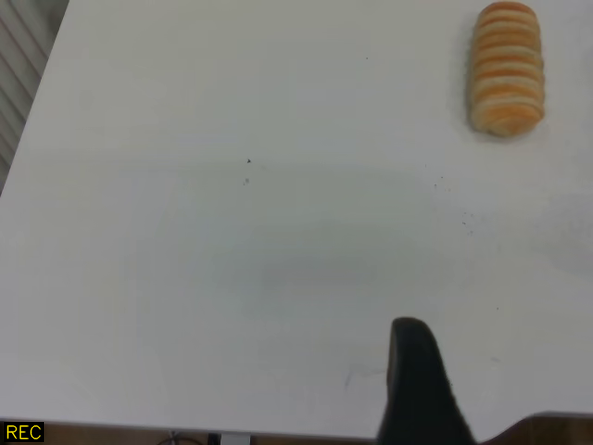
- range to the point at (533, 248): 18.4 in.
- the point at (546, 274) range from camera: 18.0 in.
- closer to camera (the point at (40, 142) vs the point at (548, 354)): The point at (548, 354).
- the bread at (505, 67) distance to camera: 19.8 in.
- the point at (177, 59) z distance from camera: 22.3 in.
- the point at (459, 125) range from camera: 20.6 in.
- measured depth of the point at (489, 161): 19.9 in.
